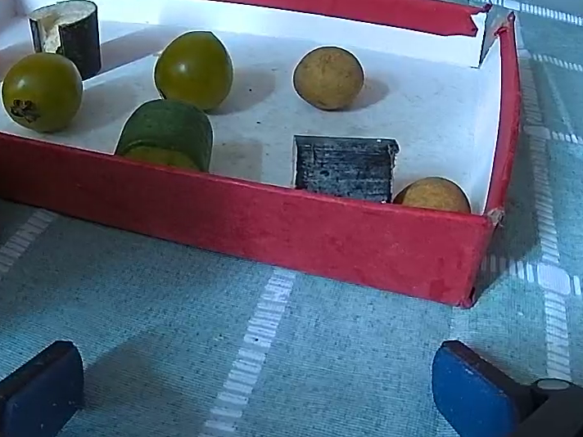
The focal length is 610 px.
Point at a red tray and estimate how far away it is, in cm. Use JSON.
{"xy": [376, 245], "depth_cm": 17.1}
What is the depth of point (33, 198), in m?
0.207
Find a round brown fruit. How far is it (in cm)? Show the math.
Pixel: (330, 78)
Edges: (301, 60), (356, 95)
Span in the image = sqrt((356 - 301)^2 + (95 - 60)^2) = 65 px
Real span: about 2.8 cm
Distance from the camera = focal length * real span / span in the image = 610 * 2.8 / 65 = 26.3 cm
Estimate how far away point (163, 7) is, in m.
0.349
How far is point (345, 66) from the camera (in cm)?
25.7
